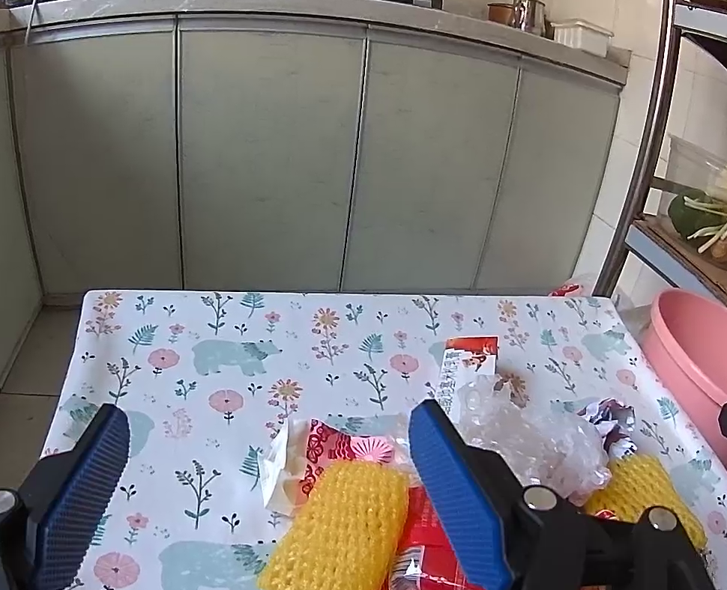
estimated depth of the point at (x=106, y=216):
91.4 centimeters.
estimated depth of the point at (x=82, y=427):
23.6 centimeters.
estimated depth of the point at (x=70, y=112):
76.6 centimeters.
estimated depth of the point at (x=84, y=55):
71.3 centimeters.
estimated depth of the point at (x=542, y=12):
115.4 centimeters.
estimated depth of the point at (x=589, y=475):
19.5 centimeters.
